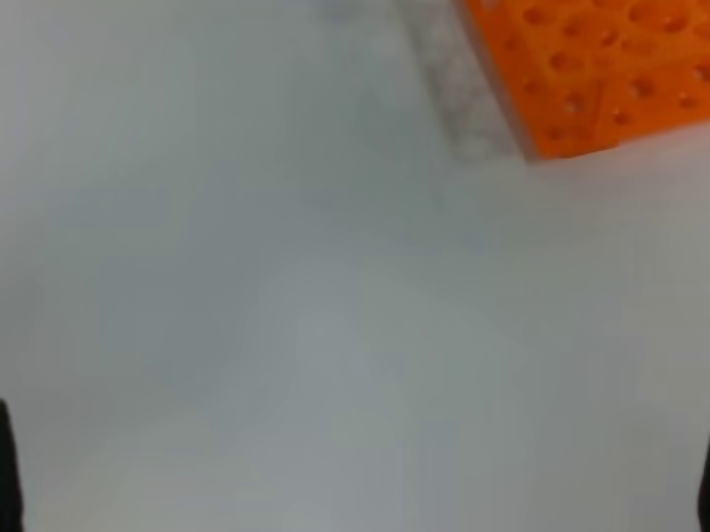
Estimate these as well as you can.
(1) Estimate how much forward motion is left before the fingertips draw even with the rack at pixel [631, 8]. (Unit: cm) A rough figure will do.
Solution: About 35 centimeters.
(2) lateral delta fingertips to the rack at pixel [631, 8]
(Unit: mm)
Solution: Right 141 millimeters.
